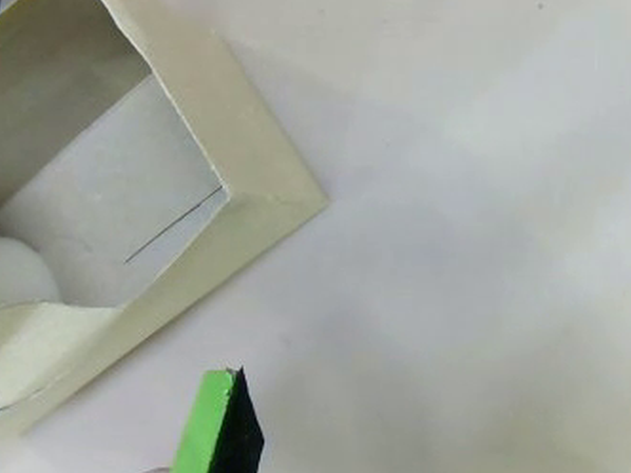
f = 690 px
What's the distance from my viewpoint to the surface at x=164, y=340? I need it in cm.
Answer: 27.0 centimeters
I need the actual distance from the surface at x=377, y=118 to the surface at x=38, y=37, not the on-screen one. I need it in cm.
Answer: 12.2 centimeters
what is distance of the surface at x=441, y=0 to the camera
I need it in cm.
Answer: 24.0 centimeters
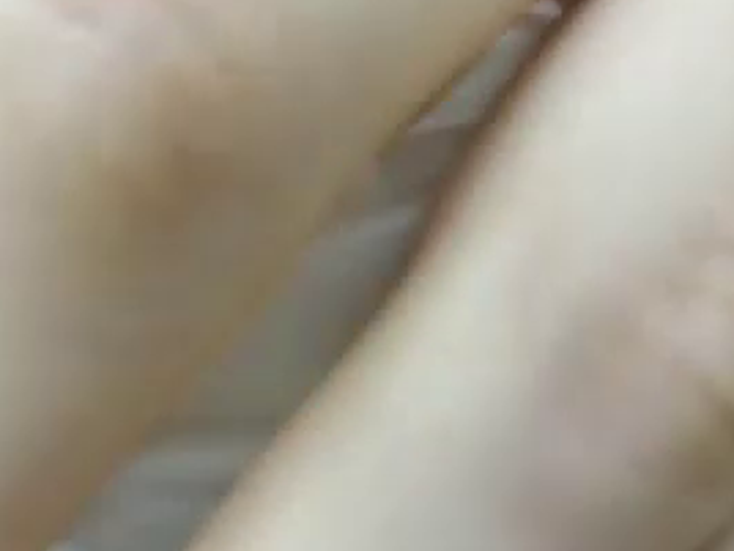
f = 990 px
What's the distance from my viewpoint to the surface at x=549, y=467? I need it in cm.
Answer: 5.0 centimeters
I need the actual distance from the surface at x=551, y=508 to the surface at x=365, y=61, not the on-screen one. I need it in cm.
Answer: 2.5 centimeters
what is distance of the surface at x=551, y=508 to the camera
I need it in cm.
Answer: 5.0 centimeters
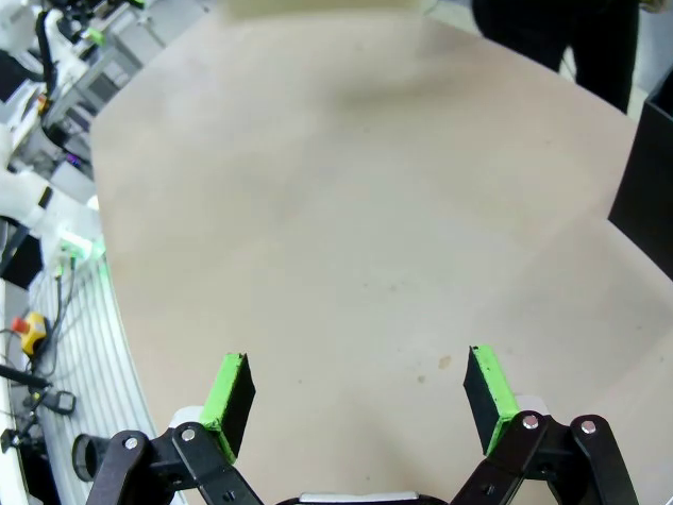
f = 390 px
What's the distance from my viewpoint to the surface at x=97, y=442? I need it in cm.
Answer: 47.2 centimeters
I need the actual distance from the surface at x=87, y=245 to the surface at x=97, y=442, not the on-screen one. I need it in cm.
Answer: 49.0 centimeters
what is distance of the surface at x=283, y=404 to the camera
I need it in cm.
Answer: 32.5 centimeters
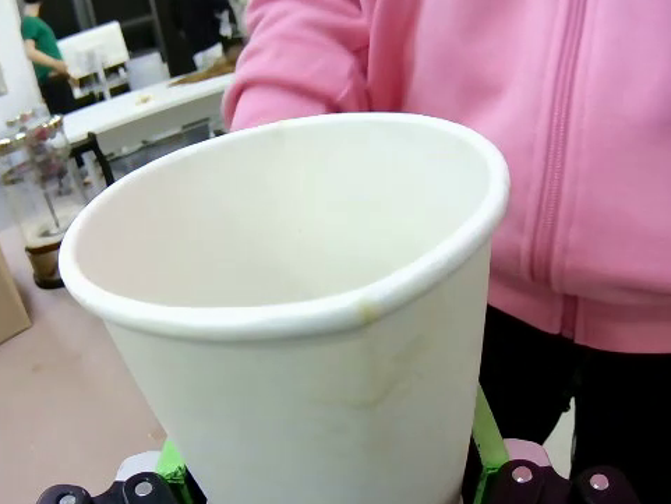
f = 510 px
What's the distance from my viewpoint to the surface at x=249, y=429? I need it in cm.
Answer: 6.9 centimeters
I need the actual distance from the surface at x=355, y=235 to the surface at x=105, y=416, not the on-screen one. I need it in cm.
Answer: 26.4 centimeters
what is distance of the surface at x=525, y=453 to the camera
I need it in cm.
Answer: 10.7 centimeters
